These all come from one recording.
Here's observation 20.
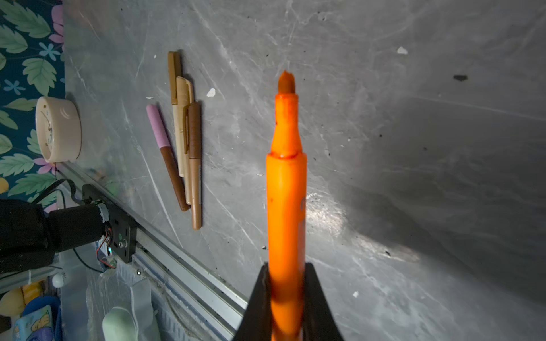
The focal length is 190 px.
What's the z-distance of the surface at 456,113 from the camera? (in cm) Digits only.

11.1

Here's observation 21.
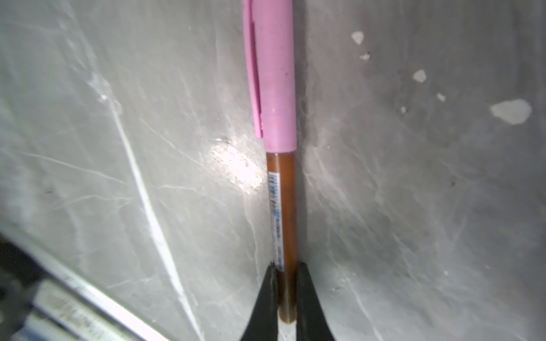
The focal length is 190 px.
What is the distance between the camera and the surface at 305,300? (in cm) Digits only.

6.9

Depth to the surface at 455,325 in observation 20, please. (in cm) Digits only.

11.8

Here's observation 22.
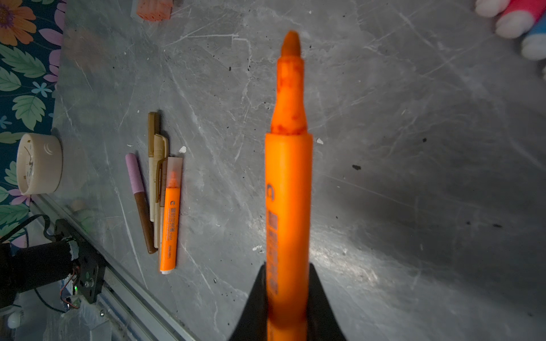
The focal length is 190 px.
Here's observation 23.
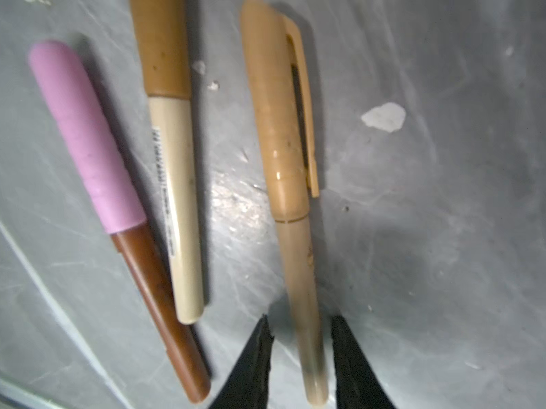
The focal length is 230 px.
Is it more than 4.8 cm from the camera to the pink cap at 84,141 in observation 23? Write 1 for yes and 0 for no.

1

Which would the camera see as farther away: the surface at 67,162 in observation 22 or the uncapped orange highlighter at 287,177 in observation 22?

surface at 67,162 in observation 22

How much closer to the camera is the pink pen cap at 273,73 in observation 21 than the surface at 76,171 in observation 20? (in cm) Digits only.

36.3

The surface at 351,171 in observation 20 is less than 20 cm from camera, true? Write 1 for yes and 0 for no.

1

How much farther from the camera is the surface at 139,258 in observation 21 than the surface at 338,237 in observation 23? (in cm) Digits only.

2.2

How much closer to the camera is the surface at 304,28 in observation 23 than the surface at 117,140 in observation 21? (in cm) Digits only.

2.4

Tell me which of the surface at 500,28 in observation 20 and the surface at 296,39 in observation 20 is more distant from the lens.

surface at 296,39 in observation 20

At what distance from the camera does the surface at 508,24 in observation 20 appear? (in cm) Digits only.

9.8

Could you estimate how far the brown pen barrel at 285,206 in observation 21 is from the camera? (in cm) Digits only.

7.7

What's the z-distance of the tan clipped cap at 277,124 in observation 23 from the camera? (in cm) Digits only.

6.7

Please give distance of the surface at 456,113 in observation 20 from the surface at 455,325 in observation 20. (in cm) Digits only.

12.2

